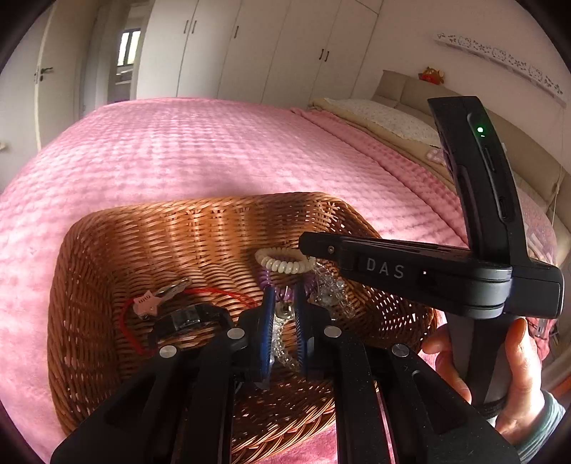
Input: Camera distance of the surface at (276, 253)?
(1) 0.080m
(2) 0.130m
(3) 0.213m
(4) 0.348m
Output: 3
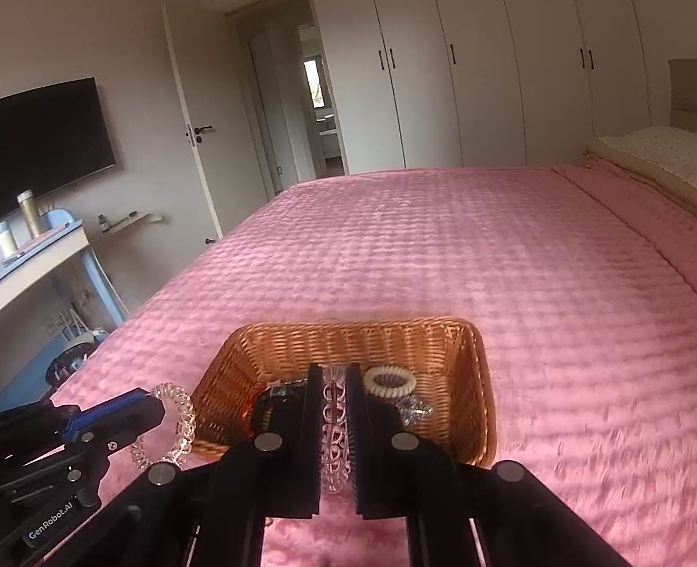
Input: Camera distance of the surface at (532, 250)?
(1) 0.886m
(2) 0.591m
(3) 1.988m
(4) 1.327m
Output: 2
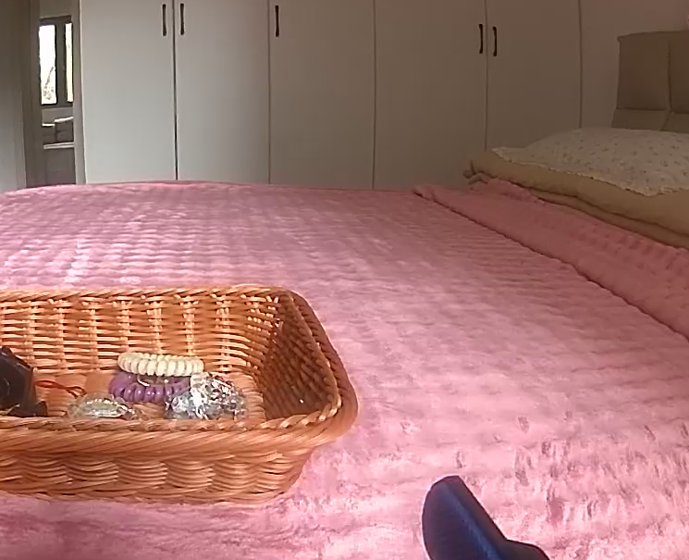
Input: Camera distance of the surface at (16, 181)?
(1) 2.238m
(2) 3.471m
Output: 2
